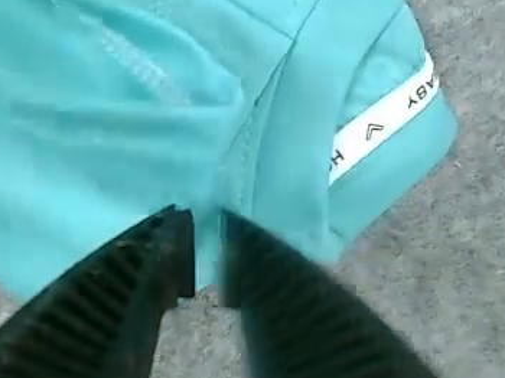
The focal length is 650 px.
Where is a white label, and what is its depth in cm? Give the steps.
Location: (383, 130)
Endpoints: (332, 164), (434, 71)
Apparent span = sqrt((434 - 332)^2 + (164 - 71)^2) = 138 px
Physical span: about 3.8 cm
Depth = focal length * physical span / apparent span = 650 * 3.8 / 138 = 17.9 cm
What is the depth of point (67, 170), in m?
0.161
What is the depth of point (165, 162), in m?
0.159
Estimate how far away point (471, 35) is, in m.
0.186
